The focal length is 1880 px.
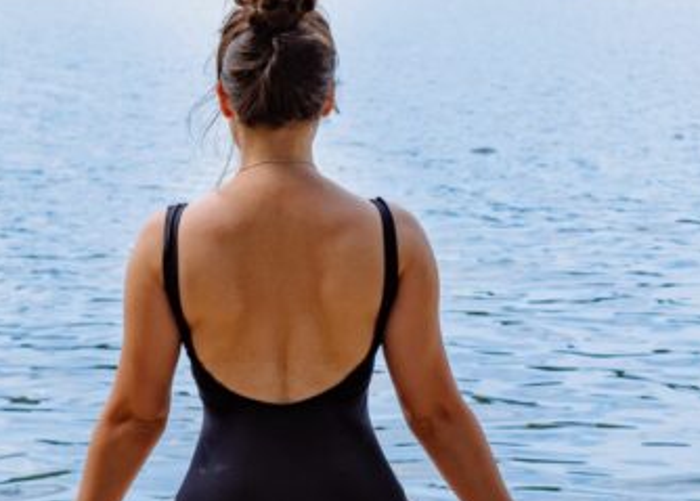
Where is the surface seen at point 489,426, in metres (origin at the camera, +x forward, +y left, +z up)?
(9.71, -0.71, -0.90)

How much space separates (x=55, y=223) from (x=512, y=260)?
4522 millimetres

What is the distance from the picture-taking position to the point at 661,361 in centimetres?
1126

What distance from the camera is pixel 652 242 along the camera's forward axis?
16158 mm

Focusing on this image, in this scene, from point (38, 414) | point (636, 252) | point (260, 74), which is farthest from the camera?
point (636, 252)

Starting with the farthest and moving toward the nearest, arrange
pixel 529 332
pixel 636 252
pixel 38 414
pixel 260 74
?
pixel 636 252
pixel 529 332
pixel 38 414
pixel 260 74

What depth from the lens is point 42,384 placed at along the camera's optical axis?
34.6 ft

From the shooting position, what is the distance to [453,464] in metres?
3.65

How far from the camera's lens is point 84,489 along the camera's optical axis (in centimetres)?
368

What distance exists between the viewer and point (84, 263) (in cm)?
1488

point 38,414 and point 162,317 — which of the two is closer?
point 162,317

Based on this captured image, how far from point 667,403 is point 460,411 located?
6.78 metres

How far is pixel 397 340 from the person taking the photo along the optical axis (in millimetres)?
3525

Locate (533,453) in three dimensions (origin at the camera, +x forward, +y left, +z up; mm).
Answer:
(9169, -885, -981)

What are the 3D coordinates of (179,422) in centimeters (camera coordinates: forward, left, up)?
(961, 87, -87)

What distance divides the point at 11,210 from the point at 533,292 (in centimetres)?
638

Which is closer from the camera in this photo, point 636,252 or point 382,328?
point 382,328

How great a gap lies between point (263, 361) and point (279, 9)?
2.15 ft

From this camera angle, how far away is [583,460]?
29.6 feet

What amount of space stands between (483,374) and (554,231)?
240 inches

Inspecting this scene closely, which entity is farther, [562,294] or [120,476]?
[562,294]

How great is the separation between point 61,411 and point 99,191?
998cm

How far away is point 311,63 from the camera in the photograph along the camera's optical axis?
3373 millimetres
